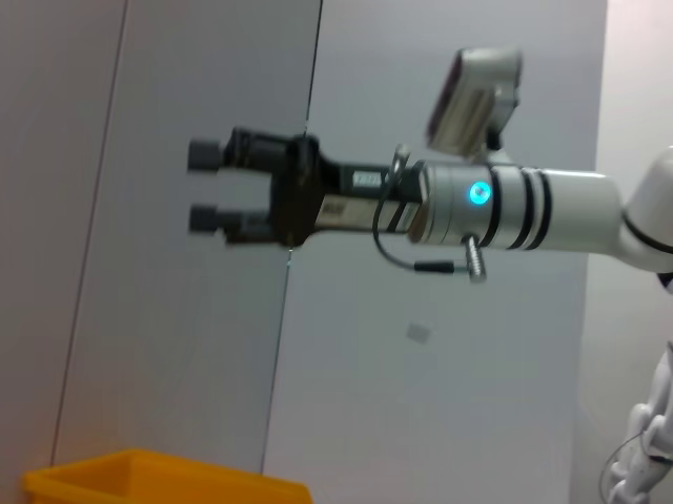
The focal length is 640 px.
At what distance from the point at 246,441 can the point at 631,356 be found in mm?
1919

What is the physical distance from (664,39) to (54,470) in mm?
2581

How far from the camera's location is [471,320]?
2.797 ft

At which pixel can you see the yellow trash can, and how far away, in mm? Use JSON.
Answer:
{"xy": [158, 481], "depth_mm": 605}

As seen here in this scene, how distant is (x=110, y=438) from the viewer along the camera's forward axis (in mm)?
601

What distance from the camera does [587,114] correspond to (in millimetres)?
845

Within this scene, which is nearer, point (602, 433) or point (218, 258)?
point (218, 258)

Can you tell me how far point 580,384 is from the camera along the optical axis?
7.785ft

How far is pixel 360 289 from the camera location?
901mm

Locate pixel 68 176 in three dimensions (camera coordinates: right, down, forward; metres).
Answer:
(-0.213, -0.064, 0.528)

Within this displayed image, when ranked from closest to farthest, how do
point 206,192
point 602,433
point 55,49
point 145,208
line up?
1. point 55,49
2. point 145,208
3. point 206,192
4. point 602,433

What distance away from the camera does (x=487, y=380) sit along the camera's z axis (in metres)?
0.837

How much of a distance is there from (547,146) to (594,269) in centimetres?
172.1

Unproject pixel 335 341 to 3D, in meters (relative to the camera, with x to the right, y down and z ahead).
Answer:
(0.010, 0.123, 0.901)

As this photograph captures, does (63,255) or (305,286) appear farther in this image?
(305,286)

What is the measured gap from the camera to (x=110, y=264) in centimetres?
58.2

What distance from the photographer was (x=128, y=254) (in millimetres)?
604

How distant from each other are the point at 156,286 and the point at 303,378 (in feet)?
1.080
